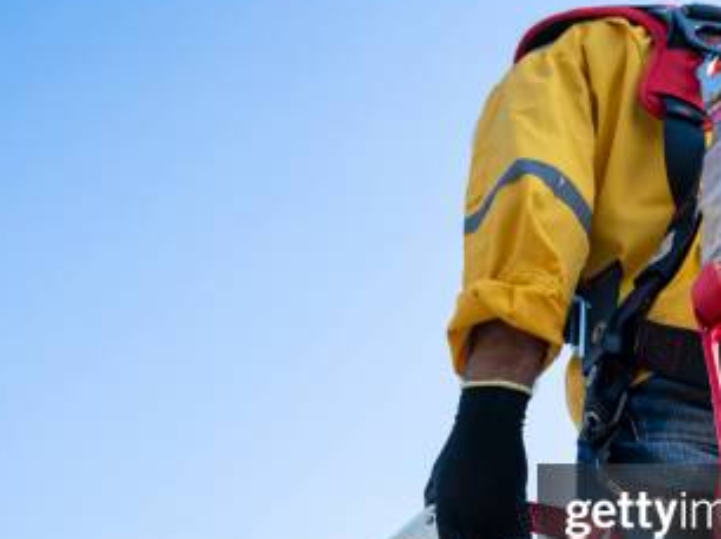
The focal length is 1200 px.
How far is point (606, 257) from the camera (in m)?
1.482
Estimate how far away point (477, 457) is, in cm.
138.4
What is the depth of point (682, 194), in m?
1.403
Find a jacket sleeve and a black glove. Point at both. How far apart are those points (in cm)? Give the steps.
Jacket sleeve: pixel (528, 198), depth: about 137.4 cm
Black glove: pixel (481, 483), depth: about 137.8 cm
Difference in the image plane: about 33.1 cm
Depth difference = 137.8 - 137.4 = 0.4 cm
Distance = sqrt(difference in the image plane^2 + depth difference^2) = sqrt(33.1^2 + 0.4^2) = 33.1 cm
